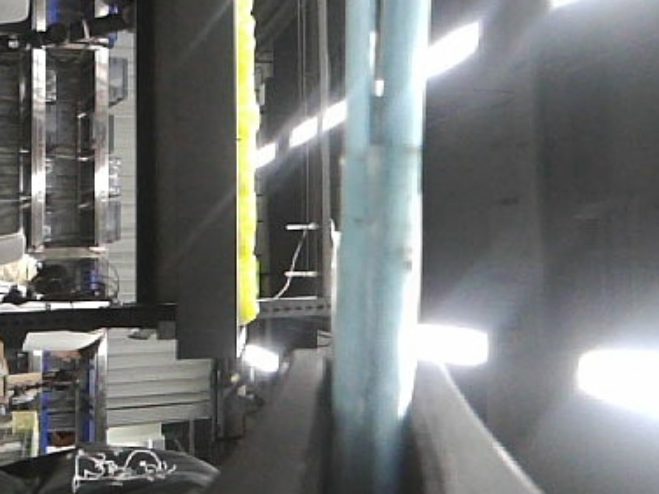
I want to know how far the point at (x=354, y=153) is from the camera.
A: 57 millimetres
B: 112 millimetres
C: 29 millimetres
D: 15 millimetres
B
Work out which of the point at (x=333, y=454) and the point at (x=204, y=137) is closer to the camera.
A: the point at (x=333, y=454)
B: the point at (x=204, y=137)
A
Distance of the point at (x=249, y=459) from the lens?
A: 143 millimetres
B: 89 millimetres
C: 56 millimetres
B
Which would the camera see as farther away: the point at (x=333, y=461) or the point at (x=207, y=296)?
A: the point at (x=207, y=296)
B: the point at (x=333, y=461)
A
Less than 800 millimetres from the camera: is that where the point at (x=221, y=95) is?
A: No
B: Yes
A
